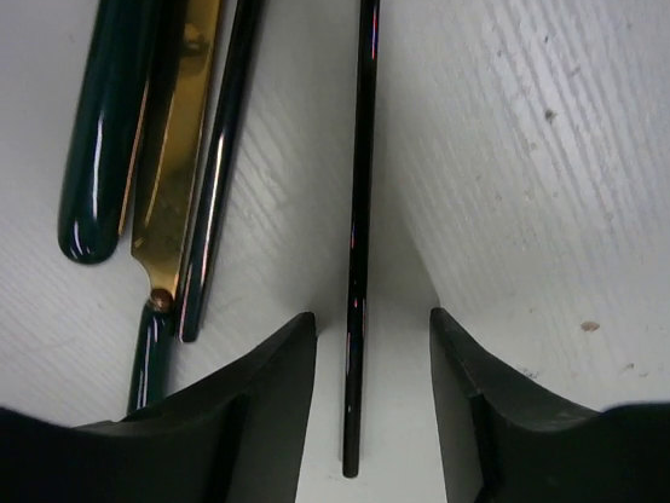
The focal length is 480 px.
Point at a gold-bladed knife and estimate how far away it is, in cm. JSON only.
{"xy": [178, 88], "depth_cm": 11.3}
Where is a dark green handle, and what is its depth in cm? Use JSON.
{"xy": [109, 113], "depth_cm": 11.1}
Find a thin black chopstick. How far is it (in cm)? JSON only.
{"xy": [358, 312], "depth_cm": 14.6}
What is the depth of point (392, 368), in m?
0.16
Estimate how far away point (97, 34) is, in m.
0.10
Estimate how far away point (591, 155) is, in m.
0.12
